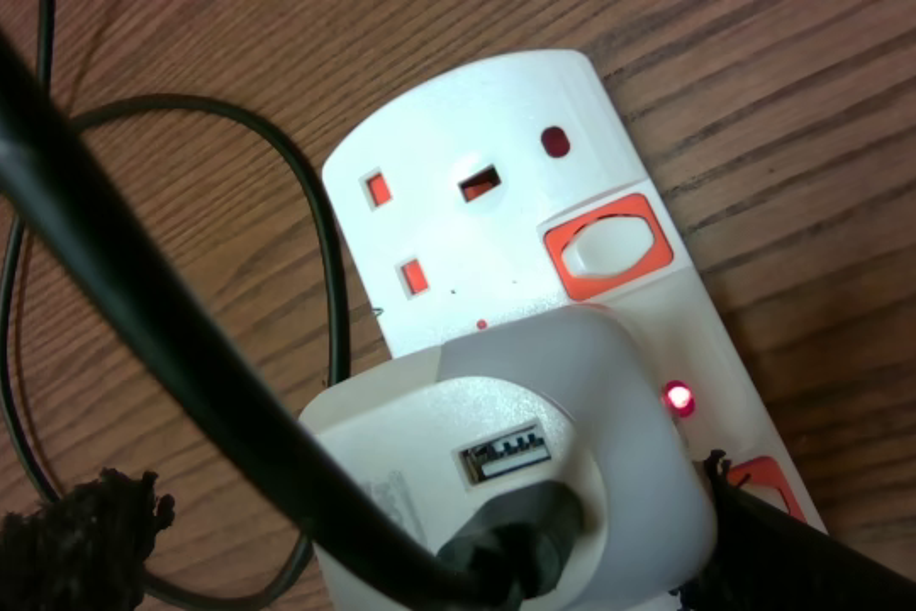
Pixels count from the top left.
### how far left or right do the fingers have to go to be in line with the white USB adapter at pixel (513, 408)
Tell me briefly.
1.3 cm to the right, more or less.

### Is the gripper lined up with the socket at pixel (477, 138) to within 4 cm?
no

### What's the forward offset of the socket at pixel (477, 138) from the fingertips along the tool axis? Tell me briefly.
About 4.9 cm, forward only.

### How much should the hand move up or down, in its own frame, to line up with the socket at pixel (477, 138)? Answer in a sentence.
Shift 5.4 cm up.

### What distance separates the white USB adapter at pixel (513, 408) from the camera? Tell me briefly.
Estimated at 8.0 cm.

